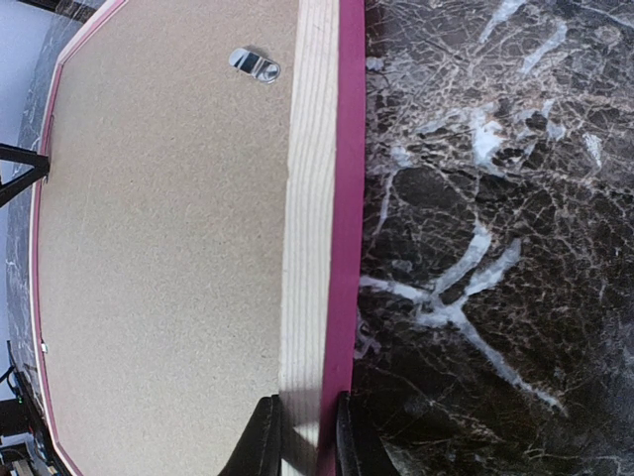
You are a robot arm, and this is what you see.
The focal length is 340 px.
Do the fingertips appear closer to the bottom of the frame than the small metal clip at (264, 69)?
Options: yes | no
yes
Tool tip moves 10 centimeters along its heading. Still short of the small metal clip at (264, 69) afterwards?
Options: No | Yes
No
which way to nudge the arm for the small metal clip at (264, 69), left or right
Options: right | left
left
